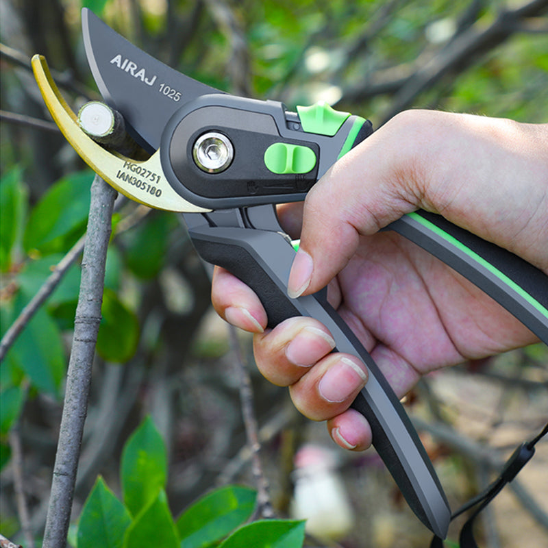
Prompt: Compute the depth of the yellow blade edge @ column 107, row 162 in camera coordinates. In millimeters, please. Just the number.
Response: 242

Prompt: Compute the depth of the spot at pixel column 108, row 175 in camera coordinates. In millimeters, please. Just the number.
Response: 238

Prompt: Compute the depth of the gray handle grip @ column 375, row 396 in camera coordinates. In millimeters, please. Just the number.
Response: 255

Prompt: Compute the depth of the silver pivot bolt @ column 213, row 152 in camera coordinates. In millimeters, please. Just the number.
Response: 254

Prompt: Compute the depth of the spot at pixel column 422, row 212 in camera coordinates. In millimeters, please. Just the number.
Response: 253

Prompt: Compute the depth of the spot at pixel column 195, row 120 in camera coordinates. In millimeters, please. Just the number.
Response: 250

